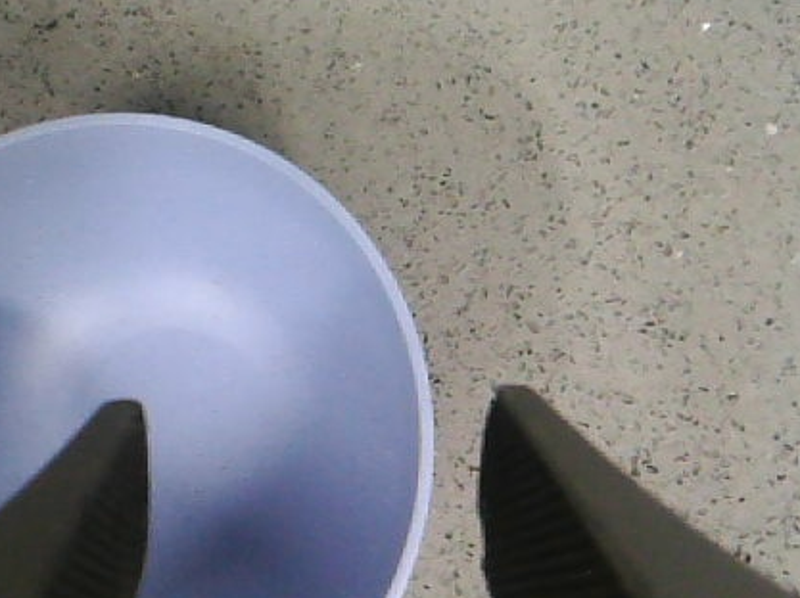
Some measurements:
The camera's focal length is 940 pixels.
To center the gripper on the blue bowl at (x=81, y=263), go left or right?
left
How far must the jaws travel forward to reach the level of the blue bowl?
156mm
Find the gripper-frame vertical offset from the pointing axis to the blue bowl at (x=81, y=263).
down: 42mm
